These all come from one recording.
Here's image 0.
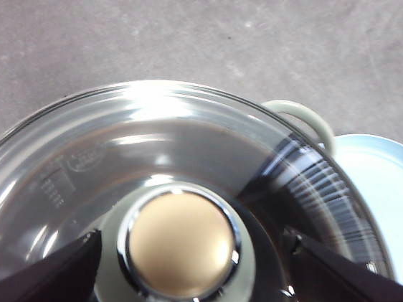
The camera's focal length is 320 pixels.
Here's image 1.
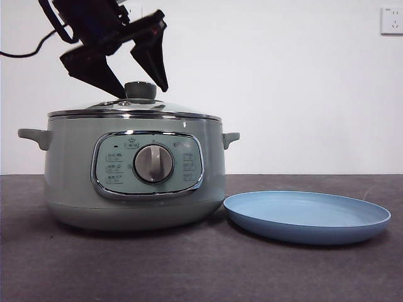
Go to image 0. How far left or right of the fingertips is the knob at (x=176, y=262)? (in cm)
0.6 cm left
